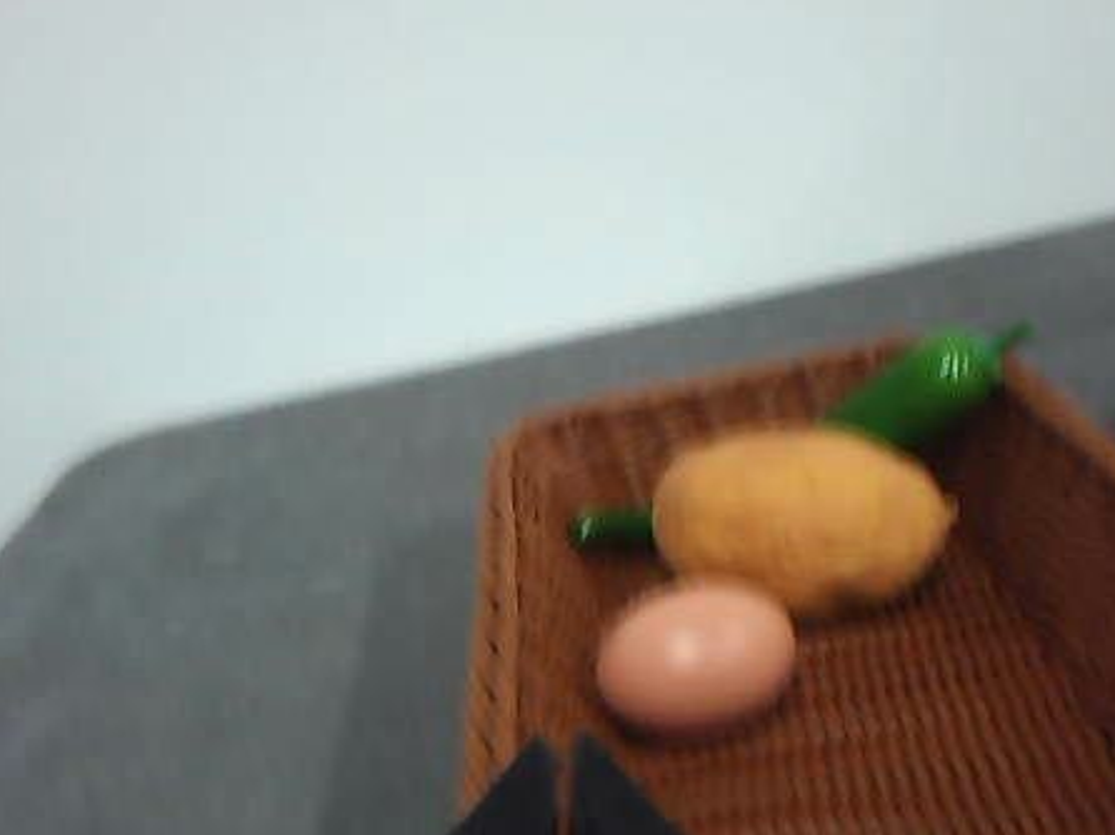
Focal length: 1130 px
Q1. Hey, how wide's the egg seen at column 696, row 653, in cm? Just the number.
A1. 5.8

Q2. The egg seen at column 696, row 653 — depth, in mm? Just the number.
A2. 321

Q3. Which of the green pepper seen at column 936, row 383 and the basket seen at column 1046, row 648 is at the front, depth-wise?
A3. basket

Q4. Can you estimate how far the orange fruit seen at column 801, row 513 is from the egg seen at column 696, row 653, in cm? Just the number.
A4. 6.0

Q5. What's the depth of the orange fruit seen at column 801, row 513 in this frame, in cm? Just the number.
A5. 34.8

